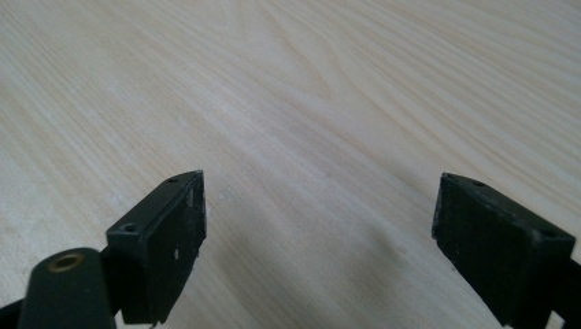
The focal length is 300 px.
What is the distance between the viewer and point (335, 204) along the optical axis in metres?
0.122

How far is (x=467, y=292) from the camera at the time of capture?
112 millimetres

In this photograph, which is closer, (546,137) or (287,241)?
(287,241)

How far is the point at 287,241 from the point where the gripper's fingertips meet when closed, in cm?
2.6

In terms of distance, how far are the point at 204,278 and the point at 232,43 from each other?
0.373ft

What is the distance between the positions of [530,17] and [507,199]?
170 mm

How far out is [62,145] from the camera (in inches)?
4.88

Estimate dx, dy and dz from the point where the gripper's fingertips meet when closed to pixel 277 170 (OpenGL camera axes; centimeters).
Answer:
(-1.4, 0.4, -1.4)

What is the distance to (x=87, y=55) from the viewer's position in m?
0.144

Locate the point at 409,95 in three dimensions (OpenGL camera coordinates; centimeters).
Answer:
(5.9, 3.4, -14.8)

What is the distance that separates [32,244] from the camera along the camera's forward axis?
10.8 cm

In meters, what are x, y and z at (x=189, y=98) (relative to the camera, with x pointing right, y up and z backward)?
(-0.047, 0.031, -0.138)

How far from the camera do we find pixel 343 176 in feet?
0.420

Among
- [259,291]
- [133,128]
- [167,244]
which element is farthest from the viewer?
[133,128]

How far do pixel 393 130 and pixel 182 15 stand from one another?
4.94 inches

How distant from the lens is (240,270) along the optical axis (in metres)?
0.110

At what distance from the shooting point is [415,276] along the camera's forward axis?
0.372ft

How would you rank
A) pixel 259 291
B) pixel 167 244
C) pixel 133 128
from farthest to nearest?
pixel 133 128
pixel 259 291
pixel 167 244

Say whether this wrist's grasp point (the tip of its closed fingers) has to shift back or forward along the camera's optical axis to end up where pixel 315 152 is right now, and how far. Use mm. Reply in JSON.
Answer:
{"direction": "forward", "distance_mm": 19}

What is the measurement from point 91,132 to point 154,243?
9.1 cm

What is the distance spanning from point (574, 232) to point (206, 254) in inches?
5.99

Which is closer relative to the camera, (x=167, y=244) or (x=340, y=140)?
(x=167, y=244)

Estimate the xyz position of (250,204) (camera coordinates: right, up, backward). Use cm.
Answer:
(-1.6, -1.6, -12.0)

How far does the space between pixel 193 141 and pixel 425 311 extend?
11.3 cm

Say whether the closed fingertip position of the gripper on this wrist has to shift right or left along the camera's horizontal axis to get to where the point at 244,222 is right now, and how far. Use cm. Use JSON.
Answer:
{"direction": "left", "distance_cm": 2.7}

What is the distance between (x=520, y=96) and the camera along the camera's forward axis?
0.153 m

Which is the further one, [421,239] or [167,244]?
[421,239]
